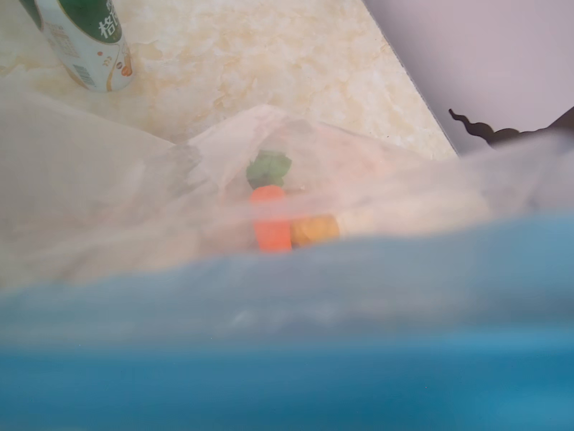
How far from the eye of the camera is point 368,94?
0.41m

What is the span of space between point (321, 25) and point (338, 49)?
0.167 feet

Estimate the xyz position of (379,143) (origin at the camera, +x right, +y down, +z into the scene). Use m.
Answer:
(0.155, -0.114, 0.392)

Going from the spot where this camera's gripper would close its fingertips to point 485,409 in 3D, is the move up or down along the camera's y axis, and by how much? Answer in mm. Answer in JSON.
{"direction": "down", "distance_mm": 139}

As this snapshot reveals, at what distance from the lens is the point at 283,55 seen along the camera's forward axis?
0.38 metres

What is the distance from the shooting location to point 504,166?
0.44 metres

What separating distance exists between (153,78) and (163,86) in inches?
0.58

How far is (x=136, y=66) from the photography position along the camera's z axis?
303 mm

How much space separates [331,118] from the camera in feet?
1.23

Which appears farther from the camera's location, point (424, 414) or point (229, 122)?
point (229, 122)

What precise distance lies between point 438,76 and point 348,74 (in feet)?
0.71

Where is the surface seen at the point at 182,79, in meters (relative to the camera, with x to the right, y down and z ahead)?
(-0.138, -0.169, 0.317)

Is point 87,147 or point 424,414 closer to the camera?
point 424,414

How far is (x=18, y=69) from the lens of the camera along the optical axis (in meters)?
0.27

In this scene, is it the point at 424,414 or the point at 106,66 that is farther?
the point at 106,66

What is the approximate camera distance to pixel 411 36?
1.573 feet

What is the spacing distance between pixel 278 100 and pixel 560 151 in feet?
1.54

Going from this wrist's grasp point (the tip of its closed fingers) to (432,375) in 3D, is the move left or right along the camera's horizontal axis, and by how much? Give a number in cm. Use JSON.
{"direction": "right", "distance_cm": 3.9}

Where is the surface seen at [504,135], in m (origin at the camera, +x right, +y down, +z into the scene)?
(0.407, -0.139, 0.426)

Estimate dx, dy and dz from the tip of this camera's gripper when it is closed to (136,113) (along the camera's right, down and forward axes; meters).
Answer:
(-0.183, -0.161, 0.194)

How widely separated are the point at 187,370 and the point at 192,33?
398 mm

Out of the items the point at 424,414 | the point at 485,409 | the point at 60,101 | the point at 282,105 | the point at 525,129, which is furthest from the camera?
the point at 525,129

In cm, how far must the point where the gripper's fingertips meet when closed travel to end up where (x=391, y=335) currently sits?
20.5

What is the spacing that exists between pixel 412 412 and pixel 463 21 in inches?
22.48

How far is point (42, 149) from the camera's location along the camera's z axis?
0.26 meters

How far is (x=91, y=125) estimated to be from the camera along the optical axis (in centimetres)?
27.3

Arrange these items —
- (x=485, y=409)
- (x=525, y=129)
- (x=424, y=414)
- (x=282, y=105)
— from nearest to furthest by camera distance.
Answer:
1. (x=424, y=414)
2. (x=485, y=409)
3. (x=282, y=105)
4. (x=525, y=129)
